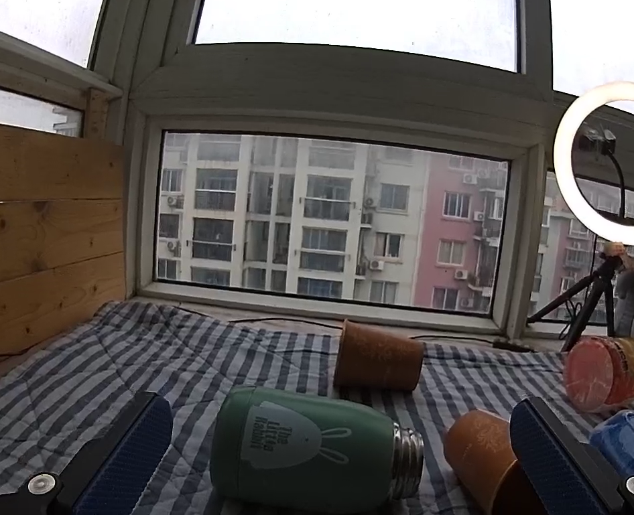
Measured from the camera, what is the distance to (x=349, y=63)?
0.631 metres

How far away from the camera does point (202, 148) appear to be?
0.735 meters

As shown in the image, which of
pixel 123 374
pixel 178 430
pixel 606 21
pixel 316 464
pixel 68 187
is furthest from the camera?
pixel 606 21

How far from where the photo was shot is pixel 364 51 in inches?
24.68

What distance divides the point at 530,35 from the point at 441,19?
0.165 meters

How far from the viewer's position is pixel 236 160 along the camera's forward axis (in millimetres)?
733

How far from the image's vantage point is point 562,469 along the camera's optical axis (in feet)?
0.235

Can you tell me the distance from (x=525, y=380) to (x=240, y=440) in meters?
0.394

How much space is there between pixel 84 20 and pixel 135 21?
0.106m

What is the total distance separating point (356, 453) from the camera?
216 mm

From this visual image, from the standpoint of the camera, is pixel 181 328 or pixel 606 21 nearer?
pixel 181 328

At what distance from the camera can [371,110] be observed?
25.10 inches

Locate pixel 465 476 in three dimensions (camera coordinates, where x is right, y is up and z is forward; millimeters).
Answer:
(101, -150, 242)

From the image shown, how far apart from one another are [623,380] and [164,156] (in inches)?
31.83

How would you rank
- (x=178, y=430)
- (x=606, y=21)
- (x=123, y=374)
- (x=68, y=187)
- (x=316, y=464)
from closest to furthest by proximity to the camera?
(x=316, y=464)
(x=178, y=430)
(x=123, y=374)
(x=68, y=187)
(x=606, y=21)

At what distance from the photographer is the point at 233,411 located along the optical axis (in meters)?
0.229

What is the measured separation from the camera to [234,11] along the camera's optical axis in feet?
2.163

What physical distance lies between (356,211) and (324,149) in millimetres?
124

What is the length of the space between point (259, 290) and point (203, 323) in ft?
0.728

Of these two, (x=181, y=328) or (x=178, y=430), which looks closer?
(x=178, y=430)

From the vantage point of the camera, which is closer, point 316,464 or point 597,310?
point 316,464

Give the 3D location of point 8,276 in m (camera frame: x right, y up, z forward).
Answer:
(-0.379, -0.019, 0.401)

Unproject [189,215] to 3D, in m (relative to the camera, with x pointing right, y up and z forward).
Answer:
(-0.241, 0.081, 0.756)
